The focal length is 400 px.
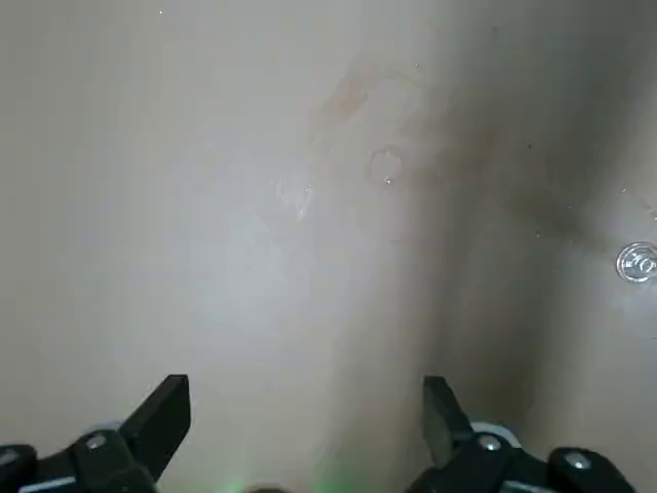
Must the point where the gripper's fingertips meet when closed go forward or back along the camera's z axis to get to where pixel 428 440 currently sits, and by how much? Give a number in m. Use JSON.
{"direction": "back", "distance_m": 0.022}

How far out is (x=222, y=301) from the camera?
2.068 feet

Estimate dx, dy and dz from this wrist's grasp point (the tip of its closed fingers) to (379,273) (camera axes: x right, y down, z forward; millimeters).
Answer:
(82, -18, 449)

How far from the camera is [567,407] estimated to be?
63.3cm

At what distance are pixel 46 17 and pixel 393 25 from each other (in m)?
0.484

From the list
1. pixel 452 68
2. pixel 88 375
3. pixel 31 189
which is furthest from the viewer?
pixel 88 375

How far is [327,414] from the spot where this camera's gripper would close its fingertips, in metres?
0.551

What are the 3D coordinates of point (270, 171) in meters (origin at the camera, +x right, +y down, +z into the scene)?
(-0.087, -0.119, 0.582)

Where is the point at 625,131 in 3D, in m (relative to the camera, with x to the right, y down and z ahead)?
(0.404, -0.165, 0.540)

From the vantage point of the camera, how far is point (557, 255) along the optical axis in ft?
1.911

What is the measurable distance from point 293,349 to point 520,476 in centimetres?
56.8

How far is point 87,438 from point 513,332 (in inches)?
24.57

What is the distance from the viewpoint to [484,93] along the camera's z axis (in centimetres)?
54.1

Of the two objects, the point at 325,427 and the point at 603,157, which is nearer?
the point at 603,157

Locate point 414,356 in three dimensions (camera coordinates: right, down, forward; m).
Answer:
(0.133, 0.166, 0.630)

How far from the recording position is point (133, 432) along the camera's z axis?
4.23 inches

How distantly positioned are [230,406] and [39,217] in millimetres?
429

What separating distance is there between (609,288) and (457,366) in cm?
25.3

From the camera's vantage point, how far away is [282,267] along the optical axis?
61.2cm

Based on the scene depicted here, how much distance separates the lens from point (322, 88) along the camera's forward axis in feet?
1.815

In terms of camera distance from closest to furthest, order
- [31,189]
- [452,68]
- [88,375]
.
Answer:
[452,68] → [31,189] → [88,375]

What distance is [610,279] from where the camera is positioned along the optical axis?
58.5 cm

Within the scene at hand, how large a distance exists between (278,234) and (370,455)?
15.98 inches

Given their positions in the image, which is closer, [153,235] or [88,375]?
[153,235]

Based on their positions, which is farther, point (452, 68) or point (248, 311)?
point (248, 311)

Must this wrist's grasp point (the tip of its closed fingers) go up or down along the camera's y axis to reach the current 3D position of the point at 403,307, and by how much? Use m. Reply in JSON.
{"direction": "down", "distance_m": 0.035}

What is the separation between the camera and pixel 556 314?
1.975ft
